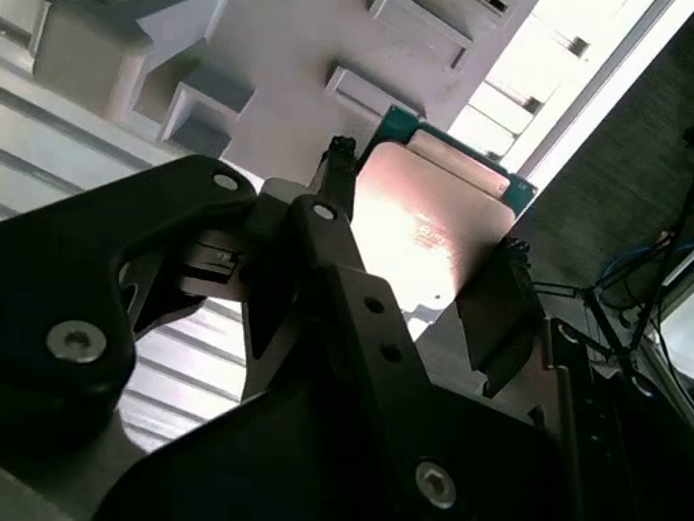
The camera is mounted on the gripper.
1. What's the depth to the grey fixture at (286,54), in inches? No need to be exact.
Somewhere near 12 in.
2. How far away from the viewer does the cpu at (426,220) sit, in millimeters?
Approximately 140 mm.
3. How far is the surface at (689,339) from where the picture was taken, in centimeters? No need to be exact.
129 cm from the camera.
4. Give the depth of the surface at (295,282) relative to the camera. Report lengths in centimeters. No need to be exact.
Looks like 10 cm.
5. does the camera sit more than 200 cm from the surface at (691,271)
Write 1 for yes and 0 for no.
0
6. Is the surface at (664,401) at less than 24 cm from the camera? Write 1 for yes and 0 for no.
1
